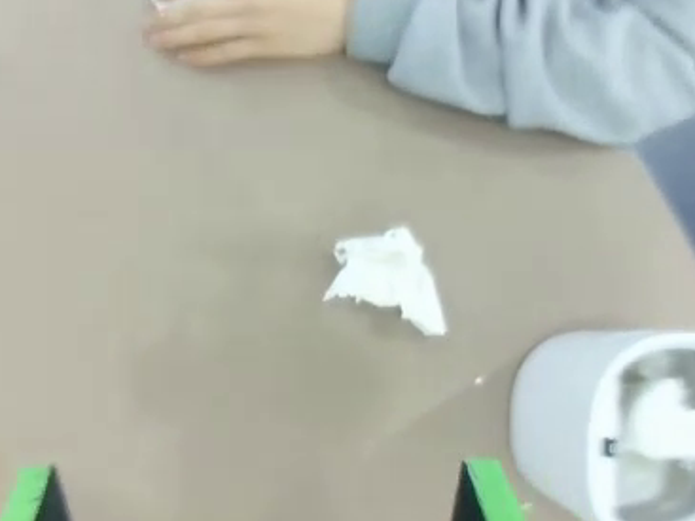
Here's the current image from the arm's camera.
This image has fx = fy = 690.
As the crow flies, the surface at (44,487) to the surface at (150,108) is 417 millimeters.
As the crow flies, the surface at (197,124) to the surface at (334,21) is 126 millimeters.
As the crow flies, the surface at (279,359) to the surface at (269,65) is 220 millimeters.
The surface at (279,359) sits 489 millimeters from the camera.
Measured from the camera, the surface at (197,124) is 498 millimeters away.
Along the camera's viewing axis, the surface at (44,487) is 119 millimeters out.
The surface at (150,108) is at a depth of 495 millimeters.
